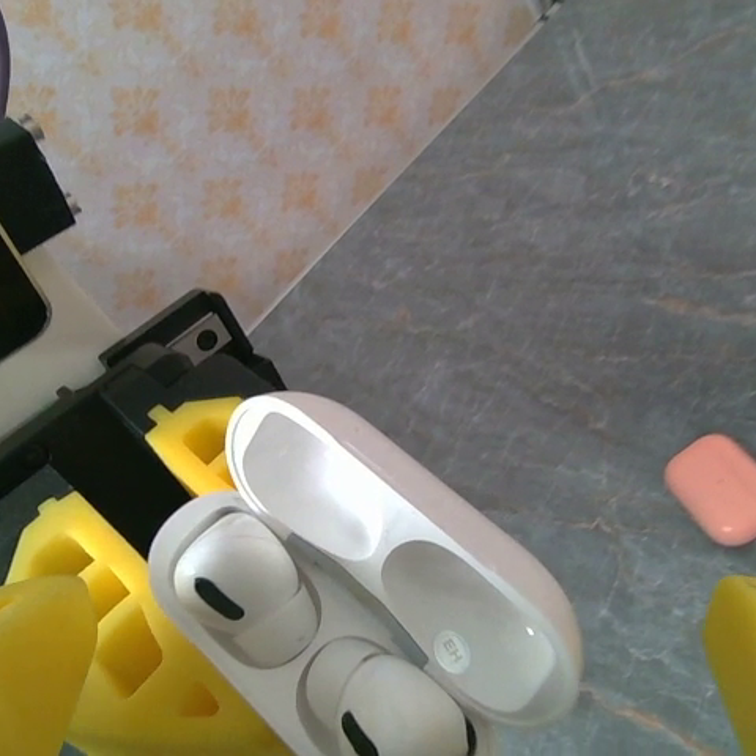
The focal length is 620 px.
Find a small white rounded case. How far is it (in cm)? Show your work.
Location: (410, 570)
Edge pixels: (215, 493), (501, 723)
Apparent span = sqrt((501 - 215)^2 + (723 - 493)^2) = 367 px
Physical span: about 5.4 cm
Depth = focal length * physical span / apparent span = 620 * 5.4 / 367 = 9.1 cm
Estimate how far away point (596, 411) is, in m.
0.42
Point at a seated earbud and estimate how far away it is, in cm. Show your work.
Location: (238, 583)
Edge pixels: (197, 539), (304, 646)
Apparent span = sqrt((304 - 197)^2 + (646 - 539)^2) = 151 px
Physical span: about 2.1 cm
Depth = focal length * physical span / apparent span = 620 * 2.1 / 151 = 8.6 cm
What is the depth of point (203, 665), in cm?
9.6
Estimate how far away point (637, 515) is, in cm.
36.7
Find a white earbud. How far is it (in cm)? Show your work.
Location: (385, 709)
Edge pixels: (306, 696), (449, 696)
Apparent span = 449 - 306 = 143 px
Physical span: about 1.9 cm
Depth = focal length * physical span / apparent span = 620 * 1.9 / 143 = 8.2 cm
